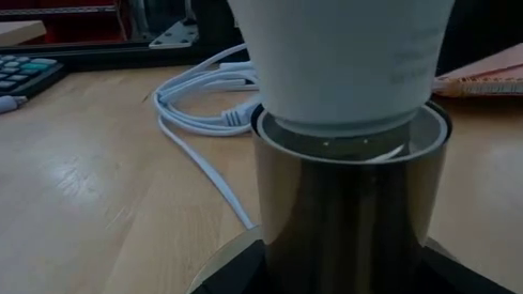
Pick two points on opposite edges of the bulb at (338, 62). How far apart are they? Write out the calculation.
Physical size: about 3.2 cm
Edge pixels: (252, 62), (436, 62)
Size in the image = 436 - 252 = 184 px
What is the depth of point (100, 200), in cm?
20.1
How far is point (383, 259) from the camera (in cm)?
7.1
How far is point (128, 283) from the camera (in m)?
0.149
